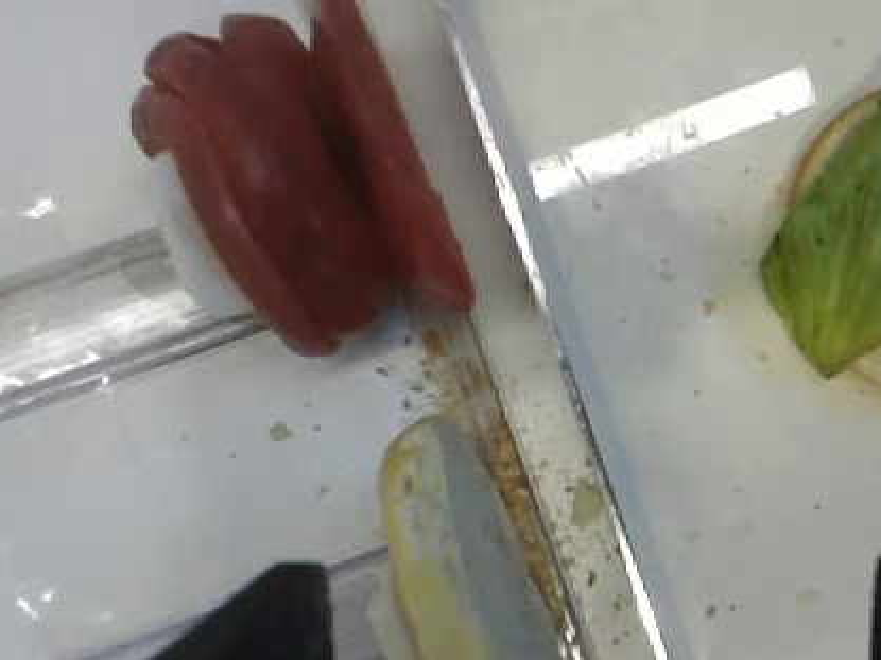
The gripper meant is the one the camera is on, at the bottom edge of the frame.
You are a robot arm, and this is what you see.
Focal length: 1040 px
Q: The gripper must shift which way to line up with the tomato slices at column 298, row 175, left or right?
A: Left
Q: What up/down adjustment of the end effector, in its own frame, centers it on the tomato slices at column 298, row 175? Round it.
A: Up 3 cm
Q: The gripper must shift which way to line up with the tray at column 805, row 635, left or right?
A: Right
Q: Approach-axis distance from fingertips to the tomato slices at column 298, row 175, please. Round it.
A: About 14 cm
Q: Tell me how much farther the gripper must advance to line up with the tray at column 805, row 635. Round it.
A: About 15 cm
